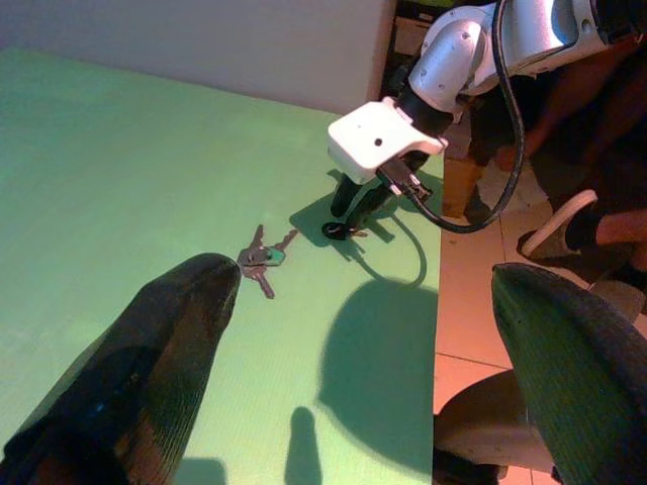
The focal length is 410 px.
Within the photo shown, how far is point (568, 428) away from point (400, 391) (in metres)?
0.235

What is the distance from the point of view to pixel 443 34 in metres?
0.280

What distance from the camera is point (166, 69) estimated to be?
1.718 ft

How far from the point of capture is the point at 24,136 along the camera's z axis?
0.428 m

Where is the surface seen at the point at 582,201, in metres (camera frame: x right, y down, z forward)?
(0.593, -0.100, 0.952)

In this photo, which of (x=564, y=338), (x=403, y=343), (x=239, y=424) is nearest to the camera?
(x=564, y=338)

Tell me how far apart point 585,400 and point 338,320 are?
0.263m

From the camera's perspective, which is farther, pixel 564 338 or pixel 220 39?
pixel 220 39

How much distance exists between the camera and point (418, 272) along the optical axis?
372mm

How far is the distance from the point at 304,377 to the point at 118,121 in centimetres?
36.5

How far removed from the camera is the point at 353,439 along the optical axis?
26.8 centimetres

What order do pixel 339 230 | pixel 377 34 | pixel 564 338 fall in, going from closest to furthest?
1. pixel 564 338
2. pixel 339 230
3. pixel 377 34

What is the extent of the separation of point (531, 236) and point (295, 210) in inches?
34.34

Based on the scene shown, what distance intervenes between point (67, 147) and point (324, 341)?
0.341m

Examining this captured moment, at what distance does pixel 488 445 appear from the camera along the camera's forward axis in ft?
1.319

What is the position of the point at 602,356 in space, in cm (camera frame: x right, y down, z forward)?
(4.4, 1.8, 6.5)

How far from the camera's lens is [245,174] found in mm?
428

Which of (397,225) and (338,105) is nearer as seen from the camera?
(397,225)

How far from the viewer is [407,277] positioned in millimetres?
366

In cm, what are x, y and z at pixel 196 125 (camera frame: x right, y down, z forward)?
(-15.2, -13.8, 47.5)

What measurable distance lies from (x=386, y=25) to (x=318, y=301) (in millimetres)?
317

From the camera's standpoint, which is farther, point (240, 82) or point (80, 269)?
point (240, 82)

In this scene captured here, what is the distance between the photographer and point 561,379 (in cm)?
7.4
